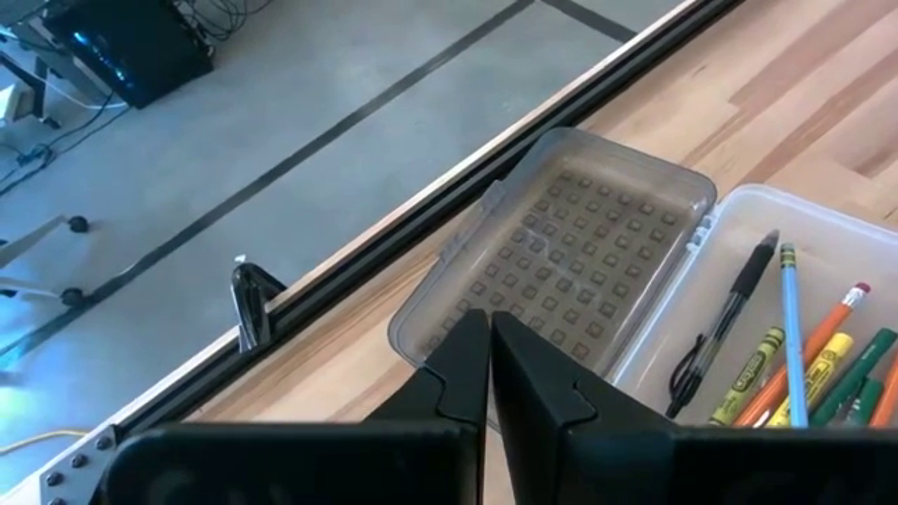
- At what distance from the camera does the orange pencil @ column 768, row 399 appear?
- 25.0 cm.
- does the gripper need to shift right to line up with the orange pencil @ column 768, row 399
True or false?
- True.
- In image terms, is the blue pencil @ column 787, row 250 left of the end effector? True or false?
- False.
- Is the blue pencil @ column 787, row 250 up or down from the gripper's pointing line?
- Down.
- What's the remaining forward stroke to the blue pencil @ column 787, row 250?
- 17.5 cm.
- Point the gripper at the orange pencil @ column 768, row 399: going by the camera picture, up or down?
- Down.
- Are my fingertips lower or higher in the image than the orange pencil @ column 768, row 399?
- Higher.
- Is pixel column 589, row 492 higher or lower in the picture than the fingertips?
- Lower.
